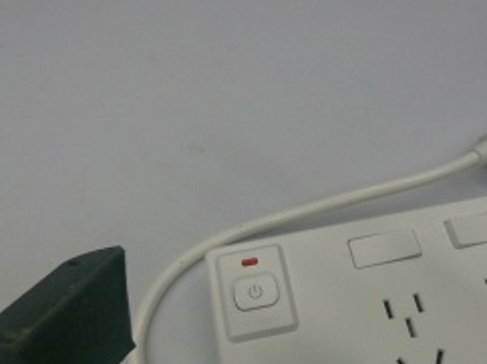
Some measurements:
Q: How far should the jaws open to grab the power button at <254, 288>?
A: 1.8 centimeters
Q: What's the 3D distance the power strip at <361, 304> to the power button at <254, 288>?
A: 4.4 centimeters
